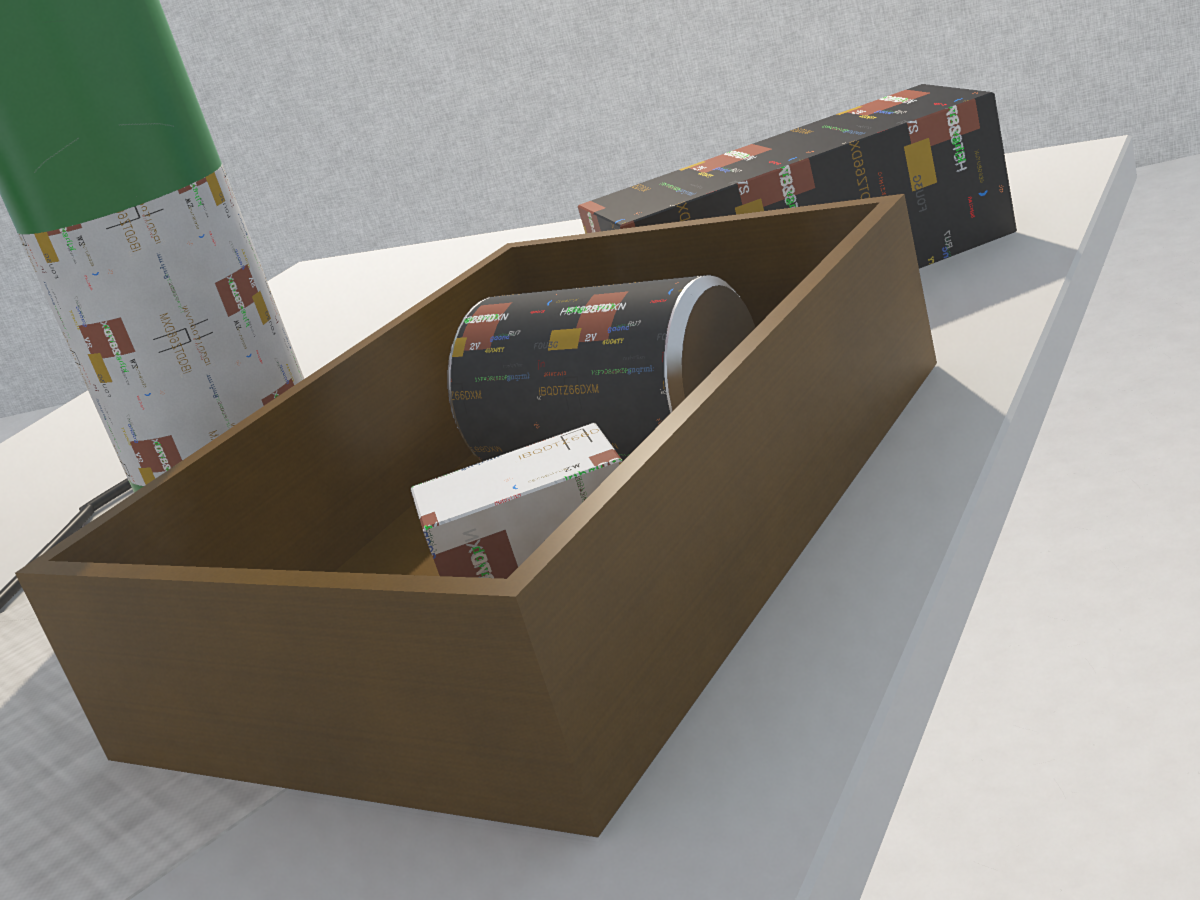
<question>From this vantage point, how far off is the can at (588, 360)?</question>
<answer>approx. 0.530 m</answer>
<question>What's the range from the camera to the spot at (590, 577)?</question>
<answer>approx. 0.369 m</answer>
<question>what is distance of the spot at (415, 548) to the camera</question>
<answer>approx. 0.560 m</answer>
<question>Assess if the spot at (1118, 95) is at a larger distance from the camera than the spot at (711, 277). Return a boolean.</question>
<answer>true</answer>
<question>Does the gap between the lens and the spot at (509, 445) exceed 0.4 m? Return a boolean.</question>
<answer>true</answer>
